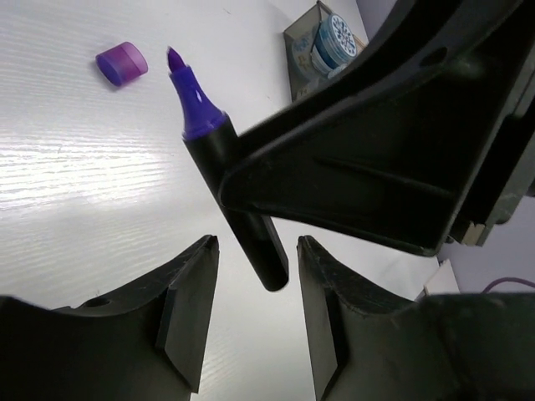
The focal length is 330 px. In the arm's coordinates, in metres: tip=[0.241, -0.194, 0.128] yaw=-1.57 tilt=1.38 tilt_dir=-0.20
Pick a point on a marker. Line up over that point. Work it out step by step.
Marker: at (211, 138)
Where the gripper would land: (257, 240)
Offset right in the picture ≈ -0.049 m
Offset up in the picture ≈ 0.017 m
Picture right, in the arm's axes = (cos(yaw), sin(yaw)) = (cos(-1.57), sin(-1.57)) = (0.001, -1.000)
Picture up, in the arm's axes = (-sin(yaw), cos(yaw)) = (1.000, 0.001)
Move = offset right × picture right + offset up × picture up = -0.049 × (0.001, -1.000) + 0.017 × (1.000, 0.001) = (0.017, 0.049) m
Target = tip + move = (0.241, -0.194) + (0.017, 0.049) = (0.258, -0.145) m
Distance to move = √(0.017² + 0.049²) = 0.052 m
Lined up to begin with (within 0.02 m)? 0.052 ≥ 0.02, so no
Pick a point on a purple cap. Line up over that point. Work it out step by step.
Purple cap: at (121, 63)
Where the gripper would land: (257, 240)
Offset right in the picture ≈ -0.047 m
Offset up in the picture ≈ 0.151 m
Picture right, in the arm's axes = (cos(yaw), sin(yaw)) = (cos(-1.57), sin(-1.57)) = (0.001, -1.000)
Picture up, in the arm's axes = (-sin(yaw), cos(yaw)) = (1.000, 0.001)
Move = offset right × picture right + offset up × picture up = -0.047 × (0.001, -1.000) + 0.151 × (1.000, 0.001) = (0.151, 0.047) m
Target = tip + move = (0.241, -0.194) + (0.151, 0.047) = (0.392, -0.147) m
Distance to move = √(0.151² + 0.047²) = 0.158 m
Lined up to begin with (within 0.02 m)? 0.158 ≥ 0.02, so no
